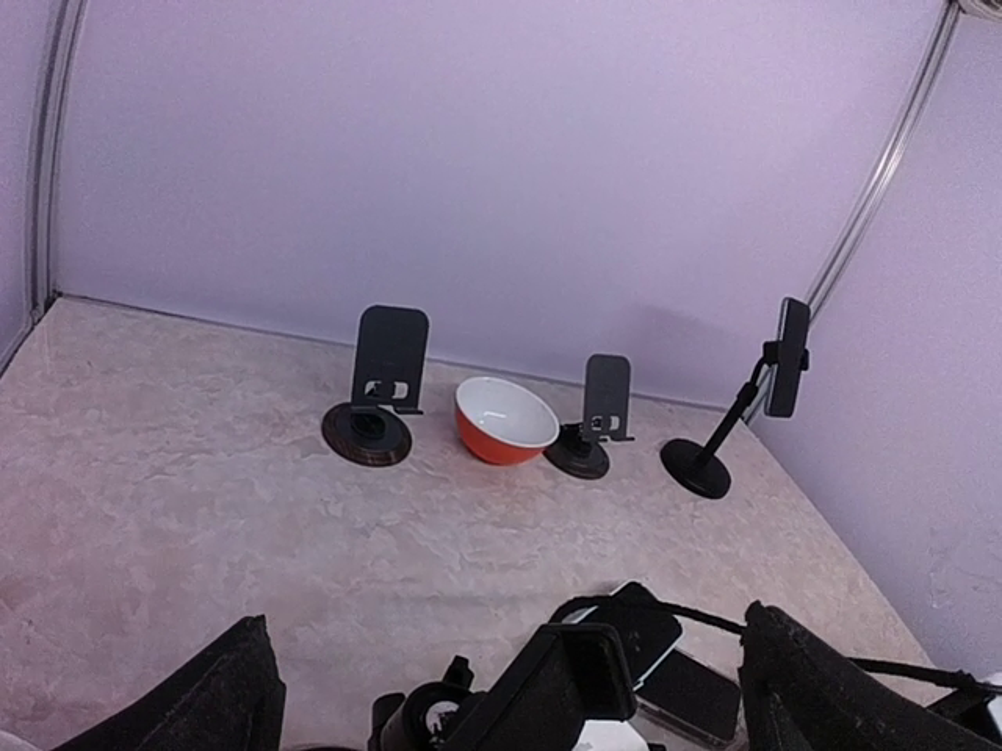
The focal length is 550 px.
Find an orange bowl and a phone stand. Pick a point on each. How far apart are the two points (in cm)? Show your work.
Orange bowl: pixel (520, 421), depth ≈ 62.4 cm
Phone stand: pixel (364, 434), depth ≈ 53.4 cm
Difference across the image ≈ 15.7 cm
Depth difference = 62.4 - 53.4 = 9.0 cm
Straight-line distance = √(difference across the image² + depth difference²) = √(15.7² + 9.0²) = 18.1 cm
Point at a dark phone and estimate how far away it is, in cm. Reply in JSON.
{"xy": [686, 697], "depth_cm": 39.5}
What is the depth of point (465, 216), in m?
0.656
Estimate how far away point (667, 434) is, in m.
0.809
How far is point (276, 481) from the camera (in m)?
0.450
